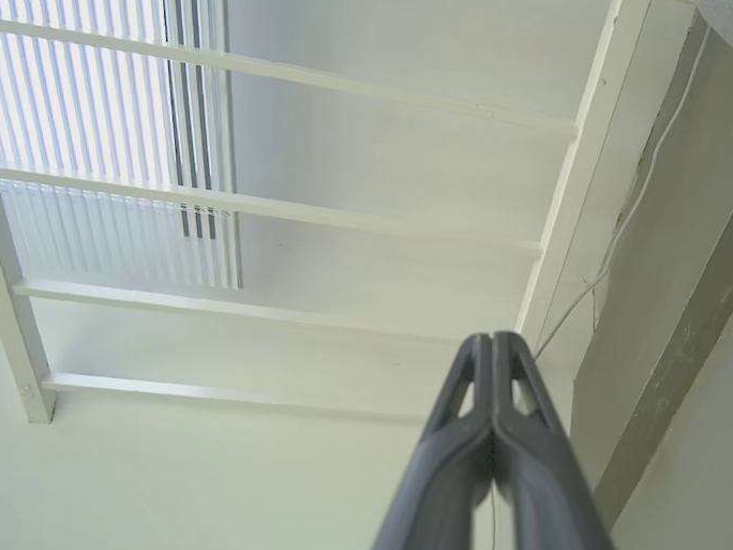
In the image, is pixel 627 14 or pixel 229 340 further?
pixel 229 340

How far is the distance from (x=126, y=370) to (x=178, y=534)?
0.319m

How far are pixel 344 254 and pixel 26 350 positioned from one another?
55.3 cm

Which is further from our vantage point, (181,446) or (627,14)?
(181,446)

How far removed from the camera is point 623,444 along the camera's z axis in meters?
0.804

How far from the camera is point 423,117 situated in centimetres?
88.7

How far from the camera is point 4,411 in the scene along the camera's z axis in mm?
1065

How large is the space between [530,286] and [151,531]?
2.600 ft

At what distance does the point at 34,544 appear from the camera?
0.979 m

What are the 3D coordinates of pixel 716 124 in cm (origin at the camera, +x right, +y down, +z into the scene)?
(48.0, -21.2, 65.5)

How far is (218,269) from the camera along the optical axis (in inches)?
40.32

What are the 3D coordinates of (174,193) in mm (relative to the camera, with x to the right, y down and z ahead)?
(-274, -118, 842)

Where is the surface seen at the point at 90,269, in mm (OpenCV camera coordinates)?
(-475, -7, 1028)

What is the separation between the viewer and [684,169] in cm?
72.1

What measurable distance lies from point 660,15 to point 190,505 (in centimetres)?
115.7

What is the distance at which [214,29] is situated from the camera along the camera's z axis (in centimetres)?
76.5

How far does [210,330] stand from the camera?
1.094 meters

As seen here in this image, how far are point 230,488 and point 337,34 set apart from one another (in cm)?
79.6

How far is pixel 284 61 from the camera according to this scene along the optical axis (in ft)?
2.685

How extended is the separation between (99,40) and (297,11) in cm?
25.2

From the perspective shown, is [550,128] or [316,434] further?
[316,434]
